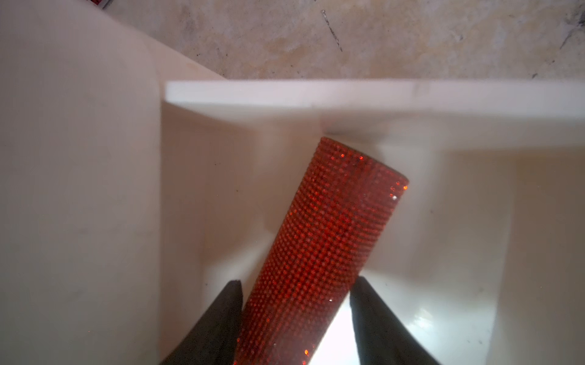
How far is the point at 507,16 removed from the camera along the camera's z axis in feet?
0.48

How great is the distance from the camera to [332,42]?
7.56 inches

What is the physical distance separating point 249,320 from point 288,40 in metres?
0.22

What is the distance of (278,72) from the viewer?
8.42 inches

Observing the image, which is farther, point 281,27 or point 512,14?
point 281,27

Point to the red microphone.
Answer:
(332,236)

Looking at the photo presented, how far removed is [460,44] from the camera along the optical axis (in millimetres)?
156

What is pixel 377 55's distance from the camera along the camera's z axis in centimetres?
17.8

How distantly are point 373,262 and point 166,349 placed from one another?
0.528 feet

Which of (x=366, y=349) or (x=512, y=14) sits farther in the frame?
(x=512, y=14)

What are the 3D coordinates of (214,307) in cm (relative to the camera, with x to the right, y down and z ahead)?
(-2.9, 4.3, 7.4)

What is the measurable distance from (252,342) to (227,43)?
266mm

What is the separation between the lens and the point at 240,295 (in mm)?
90

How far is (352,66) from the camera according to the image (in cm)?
18.6

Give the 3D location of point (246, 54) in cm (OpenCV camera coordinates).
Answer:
(-5.4, -13.0, 22.8)

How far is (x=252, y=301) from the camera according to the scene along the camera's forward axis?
83mm

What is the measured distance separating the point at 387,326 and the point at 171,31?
359 mm

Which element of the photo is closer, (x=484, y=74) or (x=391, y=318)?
(x=391, y=318)
